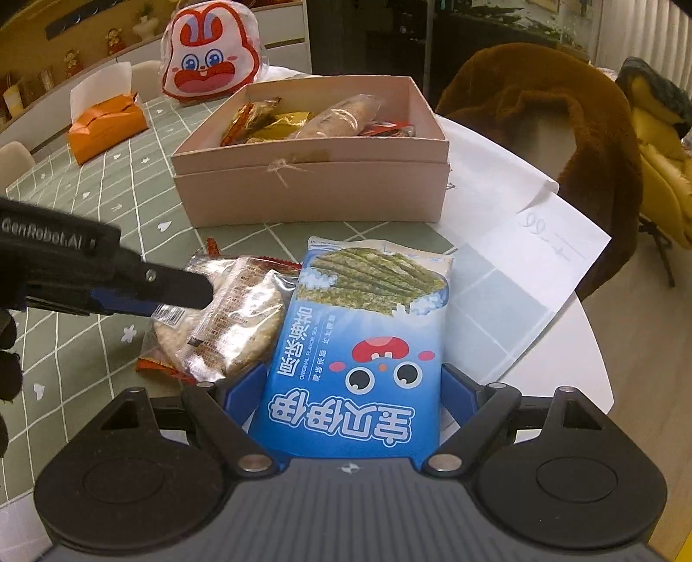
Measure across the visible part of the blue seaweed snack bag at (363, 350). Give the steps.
True size ≈ 7.0 cm
Opposite edges: (277, 344), (442, 357)
Apparent size = sqrt((442 - 277)^2 + (357 - 344)^2) = 166 px
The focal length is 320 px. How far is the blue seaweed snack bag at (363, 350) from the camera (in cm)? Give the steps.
Depth = focal length * true size / apparent size = 320 * 7.0 / 166 = 13.5 cm
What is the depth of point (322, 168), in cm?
19.9
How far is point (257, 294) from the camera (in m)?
0.151
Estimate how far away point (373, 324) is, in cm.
14.0
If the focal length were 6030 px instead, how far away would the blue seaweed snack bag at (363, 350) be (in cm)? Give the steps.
Depth = focal length * true size / apparent size = 6030 * 7.0 / 166 = 254.3 cm
